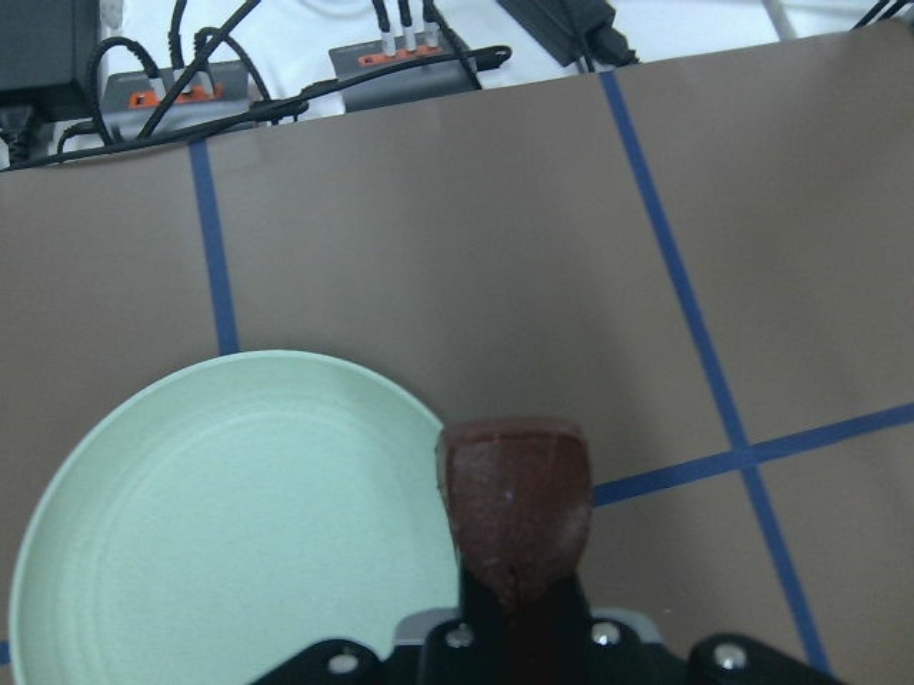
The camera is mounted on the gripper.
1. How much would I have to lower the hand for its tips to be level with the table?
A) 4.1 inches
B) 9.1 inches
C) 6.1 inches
C
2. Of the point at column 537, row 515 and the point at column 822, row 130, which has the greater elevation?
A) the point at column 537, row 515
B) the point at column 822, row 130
A
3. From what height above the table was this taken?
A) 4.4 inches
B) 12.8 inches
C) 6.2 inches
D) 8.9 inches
B
